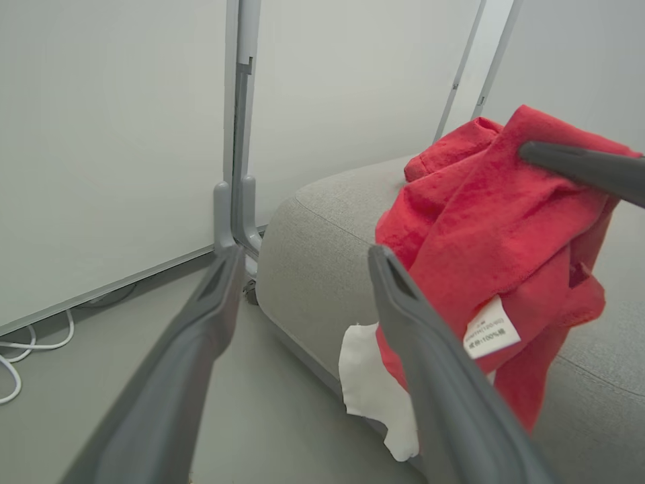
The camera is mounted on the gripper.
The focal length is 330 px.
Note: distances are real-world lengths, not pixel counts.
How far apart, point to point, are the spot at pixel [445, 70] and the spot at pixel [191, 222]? Roughly 110.8 centimetres in a straight line.
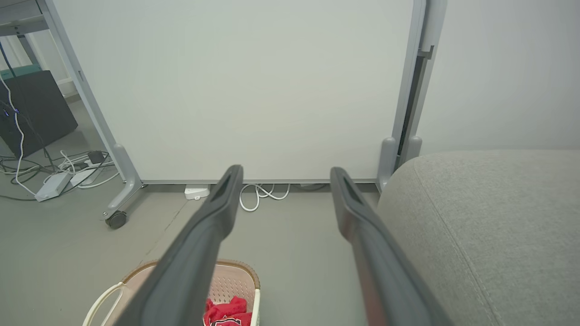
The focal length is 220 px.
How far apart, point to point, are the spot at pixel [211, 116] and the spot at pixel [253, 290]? Roughly 51.5 centimetres in a straight line.
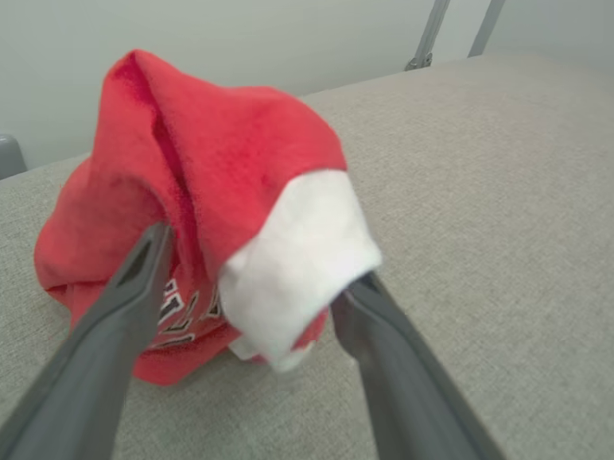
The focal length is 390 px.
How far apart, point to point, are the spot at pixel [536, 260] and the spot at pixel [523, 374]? Roughly 9.0 centimetres in a straight line.
